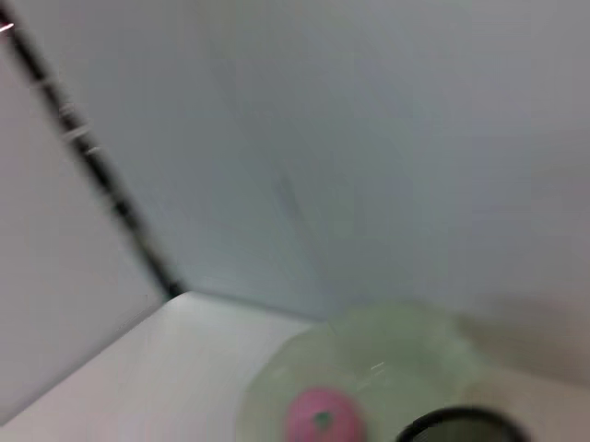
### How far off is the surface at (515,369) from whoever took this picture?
Roughly 49.6 centimetres from the viewpoint.

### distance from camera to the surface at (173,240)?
79.7 centimetres or so.

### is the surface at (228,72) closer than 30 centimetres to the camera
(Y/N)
N.

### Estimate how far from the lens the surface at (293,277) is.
It's about 65.0 centimetres away.

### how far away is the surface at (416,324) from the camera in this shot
Roughly 52.7 centimetres.

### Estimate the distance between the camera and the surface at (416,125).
Around 41.5 centimetres.

